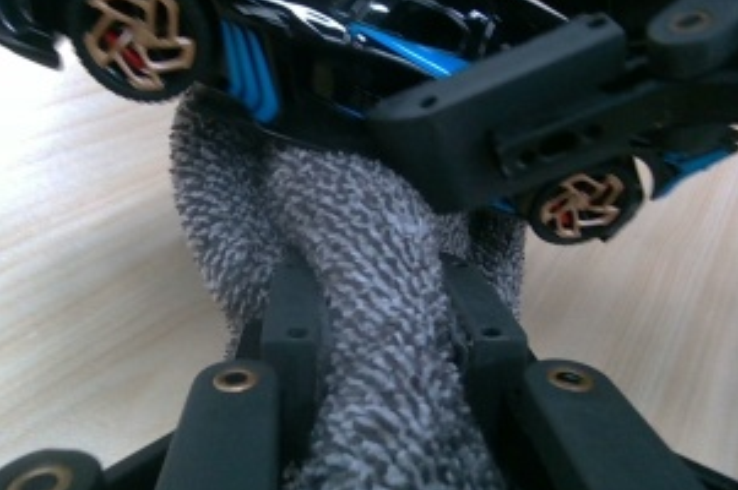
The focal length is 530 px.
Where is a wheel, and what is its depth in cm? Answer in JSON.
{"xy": [143, 35], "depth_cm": 8.1}
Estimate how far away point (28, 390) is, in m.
0.133
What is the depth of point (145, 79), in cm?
8.6
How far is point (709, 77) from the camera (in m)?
0.075
